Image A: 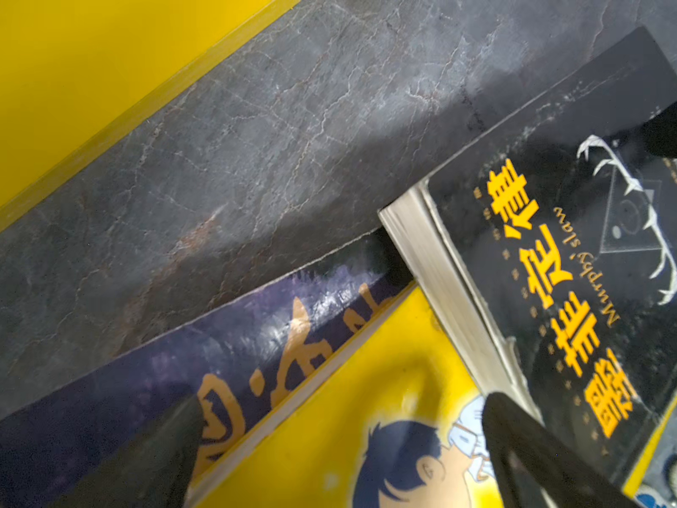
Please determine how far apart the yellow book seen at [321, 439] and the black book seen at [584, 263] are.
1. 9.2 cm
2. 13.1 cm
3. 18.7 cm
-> 2
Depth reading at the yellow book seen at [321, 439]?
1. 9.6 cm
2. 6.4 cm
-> 1
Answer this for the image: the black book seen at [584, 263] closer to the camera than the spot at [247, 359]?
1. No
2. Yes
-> 1
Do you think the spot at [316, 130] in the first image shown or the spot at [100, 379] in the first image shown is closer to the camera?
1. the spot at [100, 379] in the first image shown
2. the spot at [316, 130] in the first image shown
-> 1
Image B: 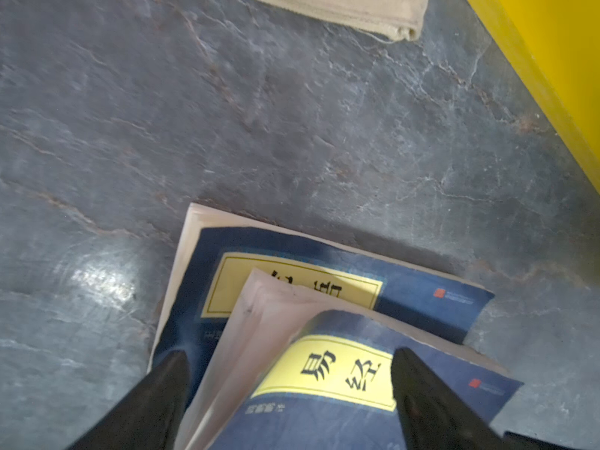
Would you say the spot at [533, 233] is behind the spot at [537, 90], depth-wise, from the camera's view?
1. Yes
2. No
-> 1
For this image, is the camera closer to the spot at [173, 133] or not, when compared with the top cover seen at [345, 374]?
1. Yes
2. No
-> 1
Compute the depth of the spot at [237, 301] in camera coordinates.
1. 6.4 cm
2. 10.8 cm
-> 2
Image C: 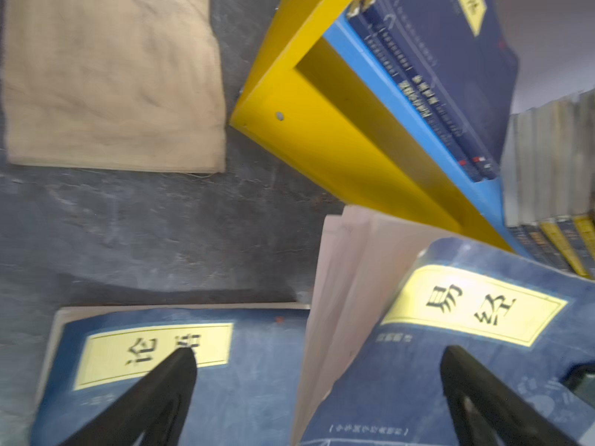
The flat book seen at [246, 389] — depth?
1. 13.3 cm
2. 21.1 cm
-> 2
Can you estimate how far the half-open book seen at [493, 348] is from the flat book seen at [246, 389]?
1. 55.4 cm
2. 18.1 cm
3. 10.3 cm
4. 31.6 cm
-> 2
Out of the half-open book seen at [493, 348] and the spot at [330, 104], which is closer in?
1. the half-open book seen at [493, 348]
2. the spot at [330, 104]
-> 1
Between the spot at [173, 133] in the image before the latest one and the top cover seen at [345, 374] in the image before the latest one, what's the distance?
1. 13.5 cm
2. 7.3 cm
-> 1
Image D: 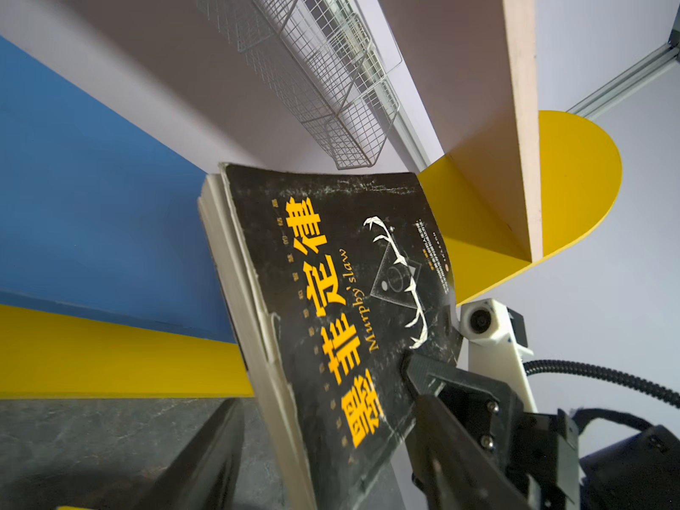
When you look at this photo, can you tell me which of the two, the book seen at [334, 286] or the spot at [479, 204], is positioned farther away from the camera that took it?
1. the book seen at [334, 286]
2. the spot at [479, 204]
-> 2
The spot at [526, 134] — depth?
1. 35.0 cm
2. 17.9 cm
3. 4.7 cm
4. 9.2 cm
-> 2
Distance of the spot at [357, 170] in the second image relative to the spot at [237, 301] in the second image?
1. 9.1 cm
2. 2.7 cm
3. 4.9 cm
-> 1
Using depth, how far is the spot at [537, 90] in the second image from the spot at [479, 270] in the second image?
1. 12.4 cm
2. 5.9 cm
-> 1
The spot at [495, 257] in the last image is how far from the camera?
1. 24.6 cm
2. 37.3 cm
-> 2
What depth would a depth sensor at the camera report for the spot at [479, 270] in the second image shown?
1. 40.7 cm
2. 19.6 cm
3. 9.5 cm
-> 2
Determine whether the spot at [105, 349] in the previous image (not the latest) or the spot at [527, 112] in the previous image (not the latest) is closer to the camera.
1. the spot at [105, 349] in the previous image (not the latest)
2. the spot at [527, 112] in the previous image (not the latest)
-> 1
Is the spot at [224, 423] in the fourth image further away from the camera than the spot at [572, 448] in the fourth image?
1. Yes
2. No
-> 2
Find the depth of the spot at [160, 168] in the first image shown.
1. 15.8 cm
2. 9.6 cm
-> 1
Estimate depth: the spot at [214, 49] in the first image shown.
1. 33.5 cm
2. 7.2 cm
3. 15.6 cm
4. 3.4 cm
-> 3
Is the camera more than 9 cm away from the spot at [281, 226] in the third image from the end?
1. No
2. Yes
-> 2
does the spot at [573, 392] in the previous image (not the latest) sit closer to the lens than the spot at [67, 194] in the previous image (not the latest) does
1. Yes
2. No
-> 1
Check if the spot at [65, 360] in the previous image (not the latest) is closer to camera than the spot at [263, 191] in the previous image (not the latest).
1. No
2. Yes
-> 2
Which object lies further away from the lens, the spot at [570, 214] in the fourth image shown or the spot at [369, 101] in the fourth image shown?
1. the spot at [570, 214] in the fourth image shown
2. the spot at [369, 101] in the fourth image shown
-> 2
